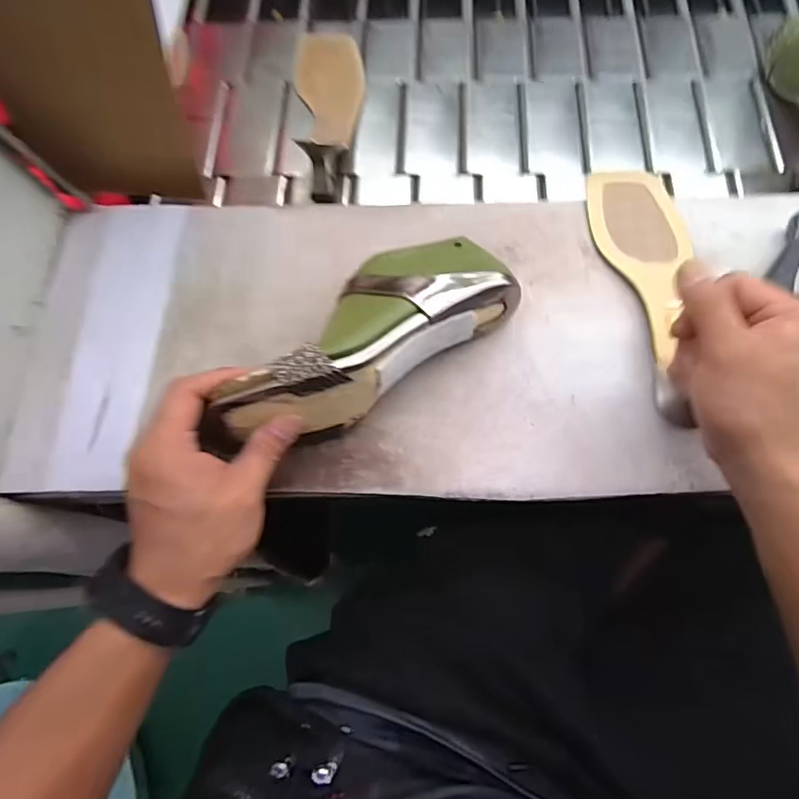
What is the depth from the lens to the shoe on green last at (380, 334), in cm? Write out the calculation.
Edge pixels: (202, 448), (492, 254)
True size parallel to the image plane ~ 24.9 cm
Apparent size = sqrt((492 - 202)**2 + (448 - 254)**2) = 349 px
Focal length ~ 530 px
Depth = focal length * true size / apparent size = 530 * 24.9 / 349 = 37.8 cm
